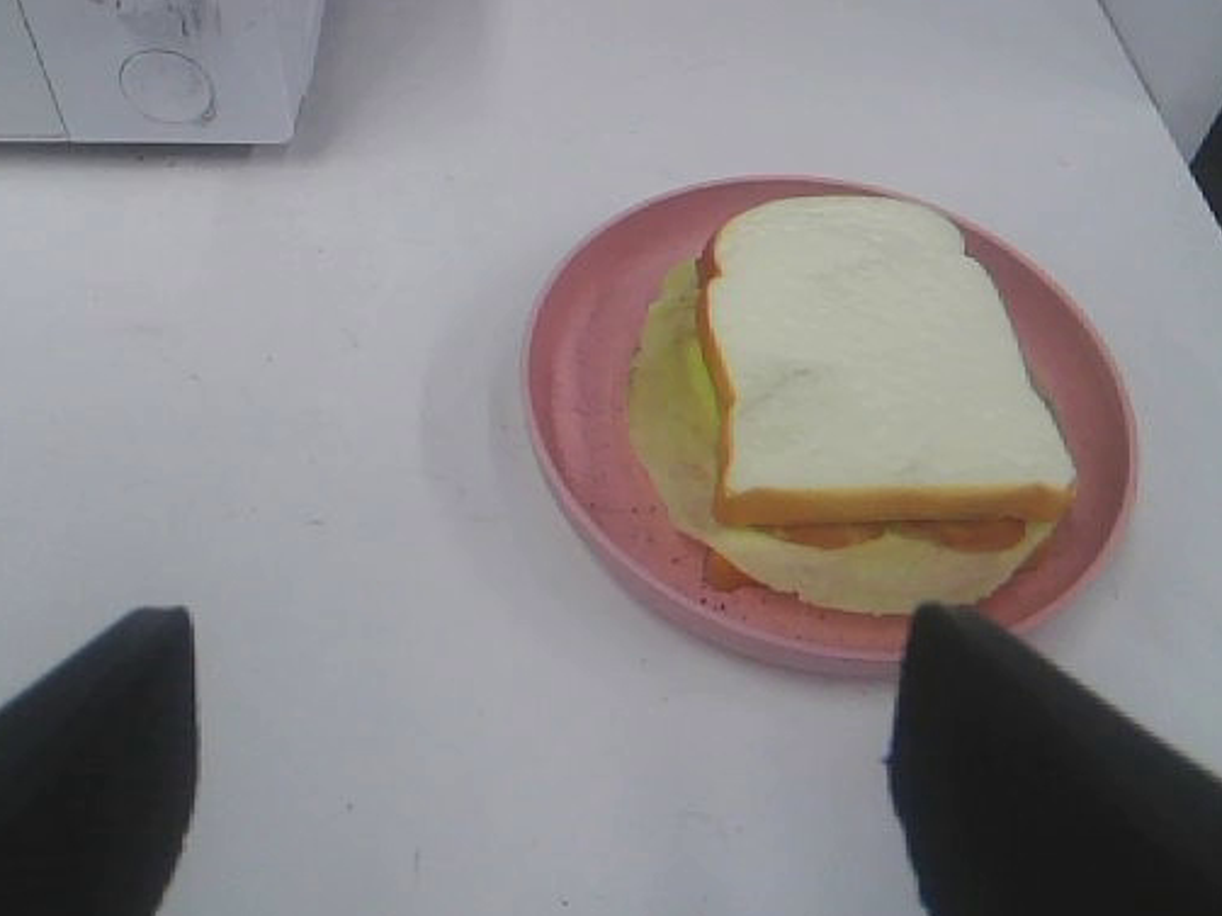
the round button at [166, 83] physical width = 3.5 centimetres
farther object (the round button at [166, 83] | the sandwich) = the round button
